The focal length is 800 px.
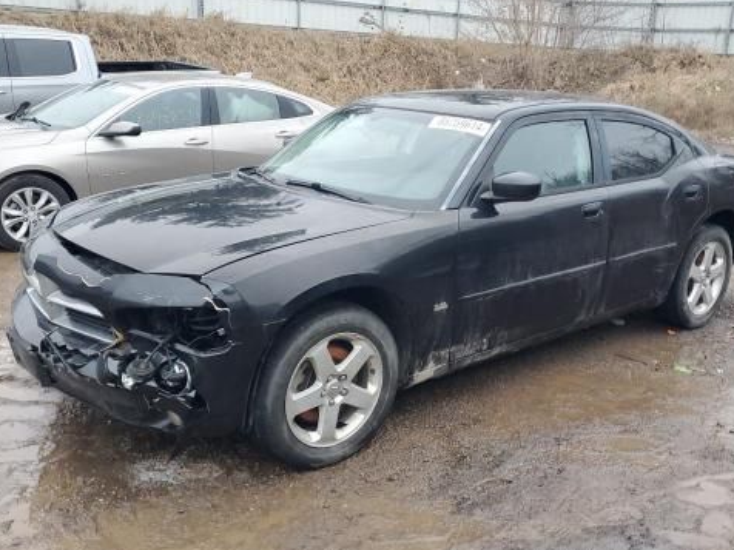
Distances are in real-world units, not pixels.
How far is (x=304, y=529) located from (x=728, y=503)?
1.92 m

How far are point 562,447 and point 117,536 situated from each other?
2174 millimetres

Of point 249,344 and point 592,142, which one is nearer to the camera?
point 249,344

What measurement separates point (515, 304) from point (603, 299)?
2.89 ft

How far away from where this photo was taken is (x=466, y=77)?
932 inches

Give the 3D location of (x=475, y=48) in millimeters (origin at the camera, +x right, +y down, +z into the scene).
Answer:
(3248, -6767, 23956)

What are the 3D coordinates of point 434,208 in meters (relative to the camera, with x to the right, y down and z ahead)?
(0.35, -0.34, 4.14)

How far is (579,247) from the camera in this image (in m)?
4.72

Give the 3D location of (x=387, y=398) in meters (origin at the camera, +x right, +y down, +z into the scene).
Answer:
(0.10, 0.60, 3.93)

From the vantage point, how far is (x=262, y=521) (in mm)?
3345

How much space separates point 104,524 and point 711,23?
83.9 feet

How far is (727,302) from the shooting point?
6.54 metres

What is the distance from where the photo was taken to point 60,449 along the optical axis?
151 inches

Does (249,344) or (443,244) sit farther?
(443,244)

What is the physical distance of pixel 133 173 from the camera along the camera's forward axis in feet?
24.9

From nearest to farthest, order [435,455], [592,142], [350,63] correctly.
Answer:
[435,455] → [592,142] → [350,63]

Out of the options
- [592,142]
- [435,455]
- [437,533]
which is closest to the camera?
[437,533]

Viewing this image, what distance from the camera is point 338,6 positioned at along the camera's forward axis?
73.3 ft

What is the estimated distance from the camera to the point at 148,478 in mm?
3622

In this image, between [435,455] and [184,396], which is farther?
[435,455]

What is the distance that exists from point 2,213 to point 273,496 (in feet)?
15.5

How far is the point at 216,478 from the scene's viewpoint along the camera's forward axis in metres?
3.65

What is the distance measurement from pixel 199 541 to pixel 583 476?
1804 mm
